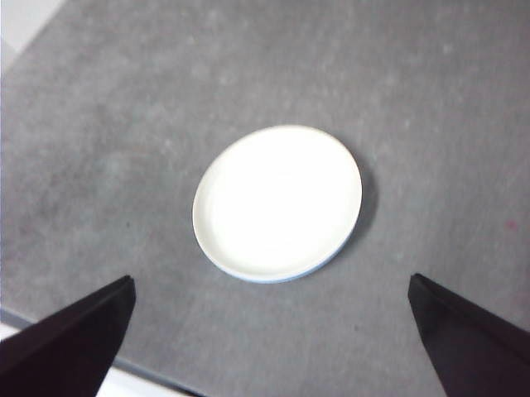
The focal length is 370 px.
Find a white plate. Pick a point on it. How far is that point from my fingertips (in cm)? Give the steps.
Where the fingertips would meet: at (274, 286), depth ≈ 12.3 cm
White plate: at (277, 203), depth ≈ 46.0 cm
Forward = object depth − fingertip depth = 46.0 − 12.3 = 33.7 cm
Right of the fingertips ≈ 0.6 cm
Down from the fingertips ≈ -2.2 cm
Total distance = √(forward² + right² + down²) = √(33.7² + 0.6² + (-2.2)²) = 33.8 cm
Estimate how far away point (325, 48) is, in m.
0.568
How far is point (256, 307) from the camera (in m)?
0.408
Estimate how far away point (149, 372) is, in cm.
40.4
